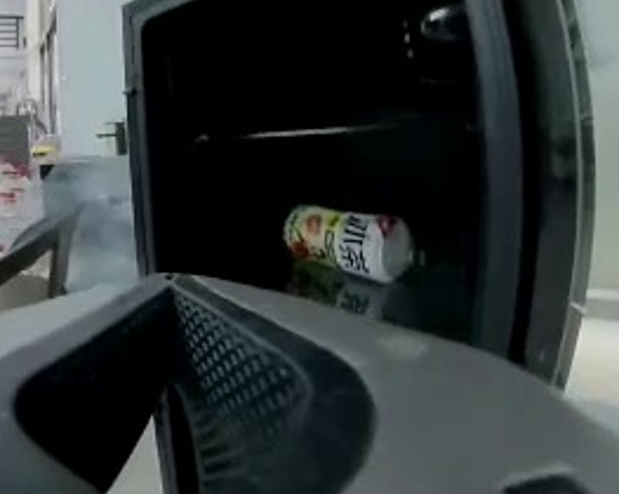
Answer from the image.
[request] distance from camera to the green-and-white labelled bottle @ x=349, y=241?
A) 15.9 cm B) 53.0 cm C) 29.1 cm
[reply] B
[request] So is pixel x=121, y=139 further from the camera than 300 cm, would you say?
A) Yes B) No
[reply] B
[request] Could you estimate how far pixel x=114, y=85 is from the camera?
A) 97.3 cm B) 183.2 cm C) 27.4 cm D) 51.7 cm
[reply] B
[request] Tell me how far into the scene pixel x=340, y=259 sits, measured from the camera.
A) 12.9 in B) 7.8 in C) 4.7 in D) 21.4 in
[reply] D
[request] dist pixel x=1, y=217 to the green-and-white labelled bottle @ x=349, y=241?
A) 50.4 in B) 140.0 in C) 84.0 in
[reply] C
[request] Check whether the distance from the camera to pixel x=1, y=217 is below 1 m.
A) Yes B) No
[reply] B
